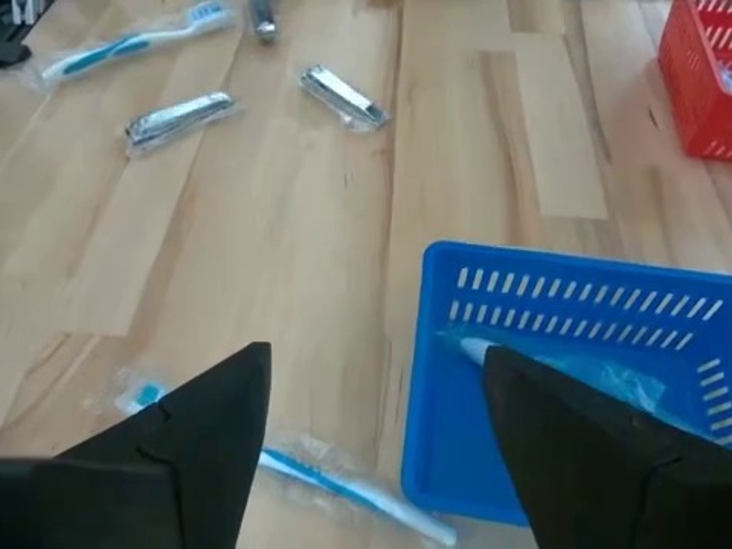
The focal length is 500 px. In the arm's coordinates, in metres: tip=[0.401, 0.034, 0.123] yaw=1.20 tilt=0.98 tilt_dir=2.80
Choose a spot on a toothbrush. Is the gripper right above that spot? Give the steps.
Toothbrush: at (356, 490)
Spot straight below the gripper: (376, 491)
Offset right in the picture ≈ -0.008 m
Offset up in the picture ≈ 0.001 m
Picture right, in the arm's axes = (cos(yaw), sin(yaw)) = (cos(1.20), sin(1.20)) = (0.362, 0.932)
Picture up, in the arm's axes = (-sin(yaw), cos(yaw)) = (-0.932, 0.362)
Move = offset right * picture right + offset up * picture up = -0.008 * (0.362, 0.932) + 0.001 * (-0.932, 0.362) = (-0.004, -0.007) m
Target = tip + move = (0.401, 0.034) + (-0.004, -0.007) = (0.397, 0.027) m
Distance to move = sqrt((-0.004)^2 + (-0.007)^2) = 0.008 m
Lined up (within 0.02 m)? 0.008 < 0.02, so yes
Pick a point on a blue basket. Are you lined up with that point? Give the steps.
Blue basket: at (705, 330)
Spot straight below the gripper: (376, 491)
Offset right in the picture ≈ 0.157 m
Offset up in the picture ≈ 0.065 m
Picture right, in the arm's axes = (cos(yaw), sin(yaw)) = (cos(1.20), sin(1.20)) = (0.362, 0.932)
Picture up, in the arm's axes = (-sin(yaw), cos(yaw)) = (-0.932, 0.362)
Move = offset right * picture right + offset up * picture up = 0.157 * (0.362, 0.932) + 0.065 * (-0.932, 0.362) = (-0.004, 0.170) m
Target = tip + move = (0.401, 0.034) + (-0.004, 0.170) = (0.397, 0.204) m
Distance to move = sqrt((-0.004)^2 + 0.170^2) = 0.170 m
Lined up (within 0.02 m)? 0.170 >= 0.02, so no
